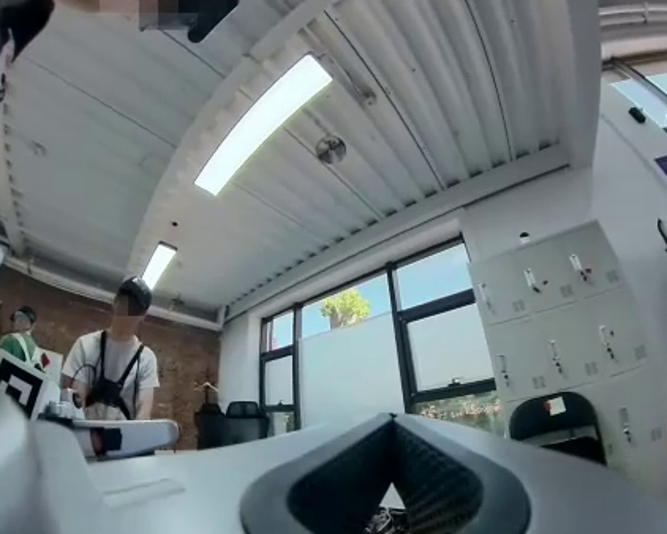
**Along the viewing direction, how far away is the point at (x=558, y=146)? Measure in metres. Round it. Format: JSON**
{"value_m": 1.5}

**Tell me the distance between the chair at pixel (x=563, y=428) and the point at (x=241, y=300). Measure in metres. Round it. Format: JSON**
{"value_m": 4.5}

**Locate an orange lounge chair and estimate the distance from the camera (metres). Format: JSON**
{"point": null, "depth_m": null}

